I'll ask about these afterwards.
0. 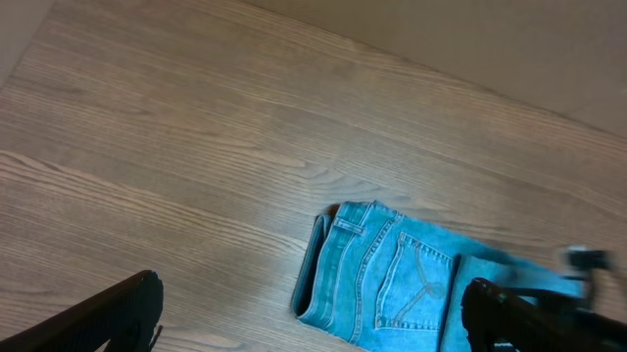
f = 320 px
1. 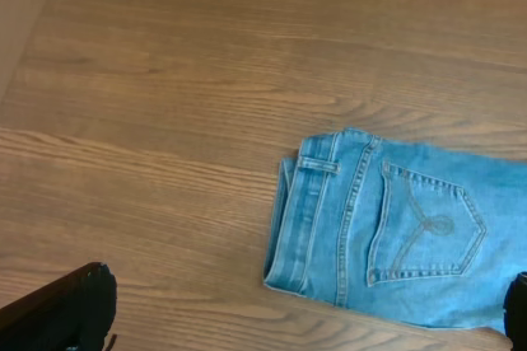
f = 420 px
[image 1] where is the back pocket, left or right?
right
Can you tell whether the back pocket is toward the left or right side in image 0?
right
